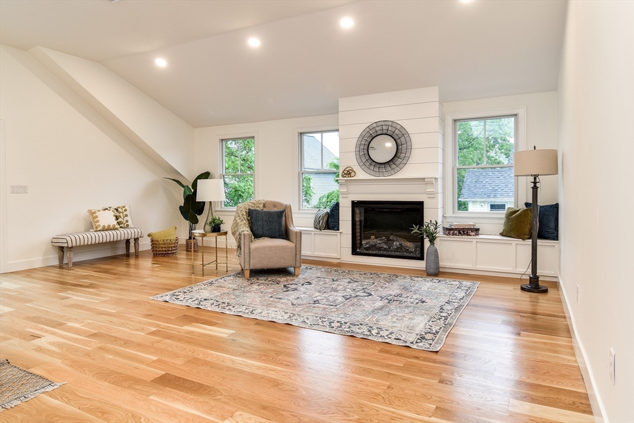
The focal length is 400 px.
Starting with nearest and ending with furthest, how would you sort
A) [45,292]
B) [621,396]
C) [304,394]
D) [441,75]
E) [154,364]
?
[621,396] → [304,394] → [154,364] → [45,292] → [441,75]

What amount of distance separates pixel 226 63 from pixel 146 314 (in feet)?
12.0

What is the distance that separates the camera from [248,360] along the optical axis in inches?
98.2

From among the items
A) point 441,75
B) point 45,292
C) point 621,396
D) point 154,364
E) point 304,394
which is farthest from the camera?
point 441,75

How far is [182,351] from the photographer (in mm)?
2633

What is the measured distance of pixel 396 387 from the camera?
213 cm

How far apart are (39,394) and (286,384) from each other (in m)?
1.29

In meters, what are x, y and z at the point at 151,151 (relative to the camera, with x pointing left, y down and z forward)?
(2.93, -1.06, 7.00)

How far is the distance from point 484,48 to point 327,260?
138 inches

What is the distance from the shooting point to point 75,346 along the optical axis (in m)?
2.71

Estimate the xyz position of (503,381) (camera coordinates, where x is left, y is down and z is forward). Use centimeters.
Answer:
(-102, 94, 218)

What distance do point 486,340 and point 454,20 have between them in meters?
3.20

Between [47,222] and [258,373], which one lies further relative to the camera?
[47,222]

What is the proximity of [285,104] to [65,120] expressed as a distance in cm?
328

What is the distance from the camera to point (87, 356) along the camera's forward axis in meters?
2.55

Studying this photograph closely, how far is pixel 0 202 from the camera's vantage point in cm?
516

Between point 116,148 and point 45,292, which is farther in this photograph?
point 116,148

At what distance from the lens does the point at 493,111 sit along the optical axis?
17.4 feet

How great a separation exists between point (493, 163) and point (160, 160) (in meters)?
5.56

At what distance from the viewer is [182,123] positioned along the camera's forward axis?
24.7 ft

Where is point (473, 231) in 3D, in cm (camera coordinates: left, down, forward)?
(-203, 26, 512)

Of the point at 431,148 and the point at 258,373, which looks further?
the point at 431,148

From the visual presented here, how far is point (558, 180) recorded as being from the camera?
475 centimetres
